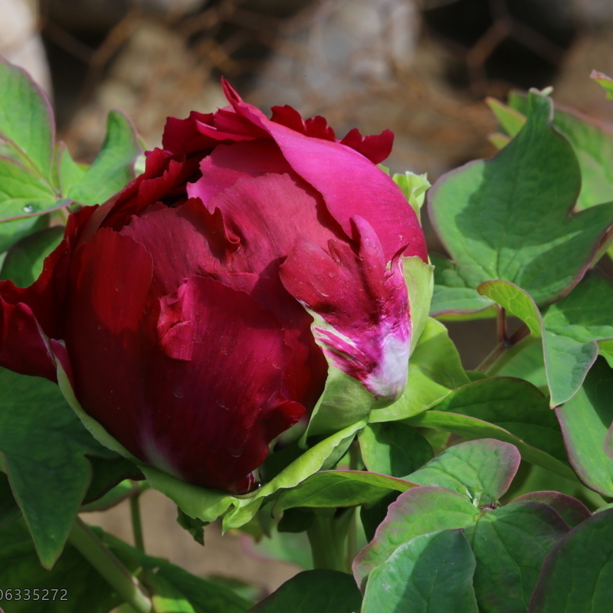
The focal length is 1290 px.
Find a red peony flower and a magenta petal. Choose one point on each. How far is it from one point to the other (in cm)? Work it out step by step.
Red peony flower: at (218, 291), depth: about 21.4 cm
Magenta petal: at (210, 392), depth: about 21.7 cm
Gap across the image: about 1.7 cm
Depth gap = 21.7 - 21.4 = 0.3 cm
Straight-line distance = sqrt(gap across the image^2 + depth gap^2) = sqrt(1.7^2 + 0.3^2) = 1.7 cm
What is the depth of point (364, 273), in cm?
22.0
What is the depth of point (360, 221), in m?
0.222
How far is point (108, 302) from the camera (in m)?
0.217
